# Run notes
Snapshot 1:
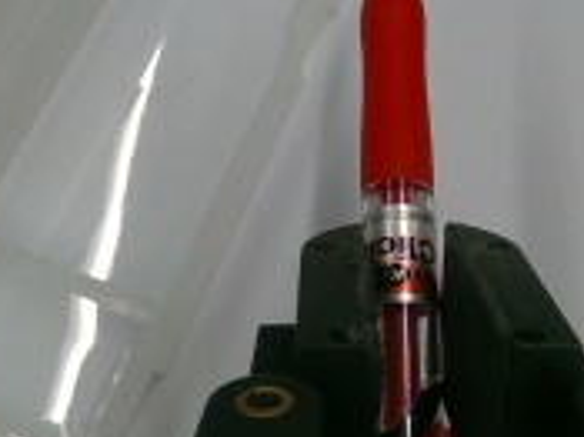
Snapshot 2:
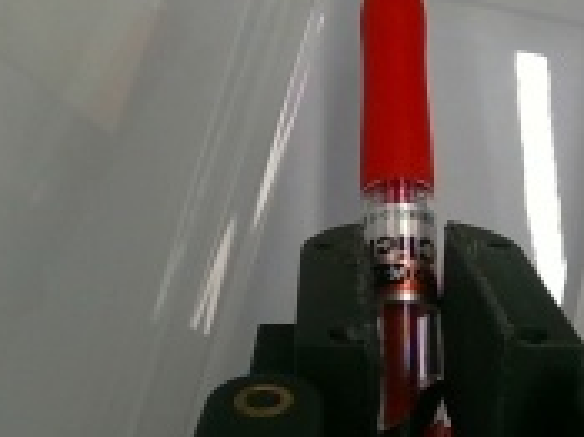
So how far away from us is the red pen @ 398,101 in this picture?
Approximately 10.2 cm.
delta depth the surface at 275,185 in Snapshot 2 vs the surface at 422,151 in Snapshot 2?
Approximately 5.2 cm.
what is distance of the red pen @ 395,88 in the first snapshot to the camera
Approximately 10.4 cm.
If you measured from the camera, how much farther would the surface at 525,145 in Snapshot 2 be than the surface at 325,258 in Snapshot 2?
Approximately 5.6 cm.
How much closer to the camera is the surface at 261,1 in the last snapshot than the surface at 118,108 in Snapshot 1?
4.3 cm.
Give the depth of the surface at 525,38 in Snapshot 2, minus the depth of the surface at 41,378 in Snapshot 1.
-2.8 cm.
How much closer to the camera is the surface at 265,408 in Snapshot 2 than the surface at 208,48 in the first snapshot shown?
14.3 cm.
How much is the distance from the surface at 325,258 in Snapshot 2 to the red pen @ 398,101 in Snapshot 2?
Approximately 2.6 cm.
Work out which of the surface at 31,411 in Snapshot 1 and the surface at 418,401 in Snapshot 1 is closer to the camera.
The surface at 418,401 in Snapshot 1.
